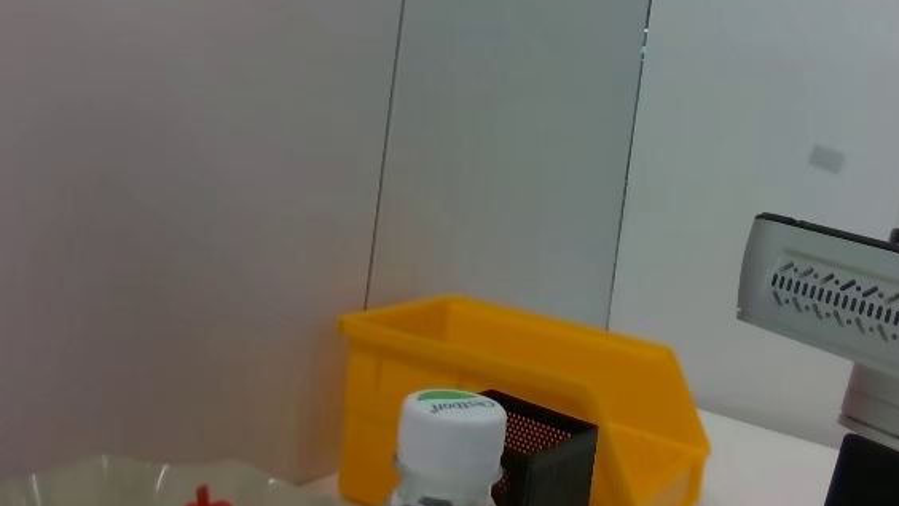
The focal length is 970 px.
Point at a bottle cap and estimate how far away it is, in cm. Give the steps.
Position in the image: (450, 415)
Edges: (400, 431), (502, 441)
Apparent span = √((502 - 400)² + (441 - 431)²) = 102 px
True span ≈ 3.0 cm
Distance = focal length · true span / apparent span = 970 · 3.0 / 102 = 28.5 cm
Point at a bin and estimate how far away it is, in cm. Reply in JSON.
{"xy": [526, 367], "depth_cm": 56.2}
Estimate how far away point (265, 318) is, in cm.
60.8
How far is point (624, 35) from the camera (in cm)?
96.2
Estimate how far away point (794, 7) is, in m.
0.937
